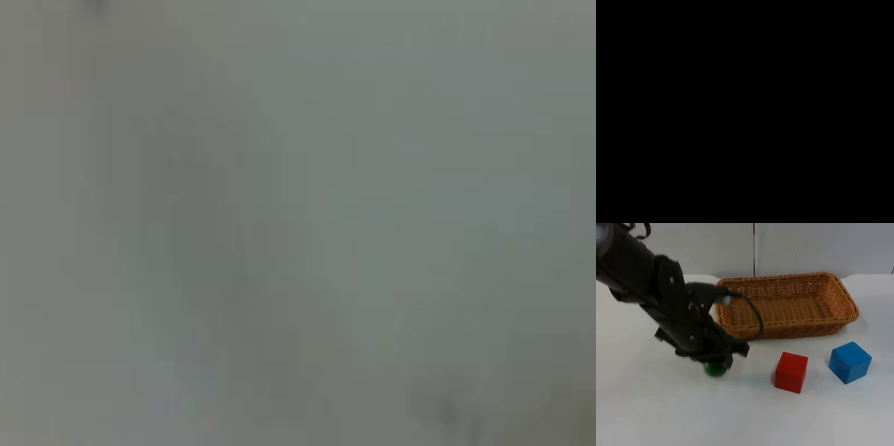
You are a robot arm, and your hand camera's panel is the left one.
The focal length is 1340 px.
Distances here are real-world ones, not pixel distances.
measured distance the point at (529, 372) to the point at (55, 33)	64 millimeters
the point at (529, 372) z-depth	152 millimeters
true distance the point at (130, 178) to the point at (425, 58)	36 millimeters
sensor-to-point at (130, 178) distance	144 millimeters
